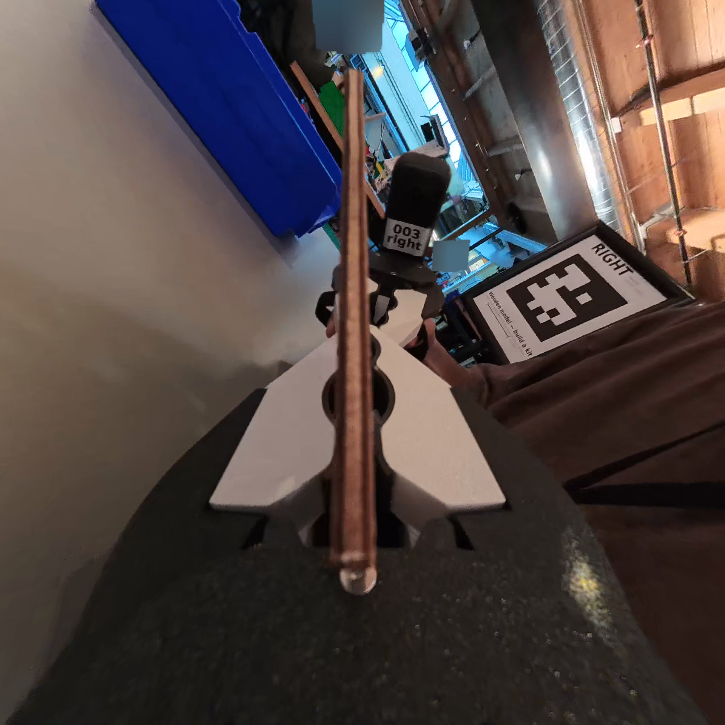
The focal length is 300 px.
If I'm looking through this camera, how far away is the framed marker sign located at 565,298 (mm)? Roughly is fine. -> 599
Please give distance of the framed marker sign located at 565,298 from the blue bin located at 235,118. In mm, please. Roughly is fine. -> 616
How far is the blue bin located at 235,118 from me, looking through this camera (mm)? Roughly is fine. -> 334
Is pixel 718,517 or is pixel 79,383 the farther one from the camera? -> pixel 718,517
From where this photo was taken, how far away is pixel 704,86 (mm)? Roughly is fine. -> 2351
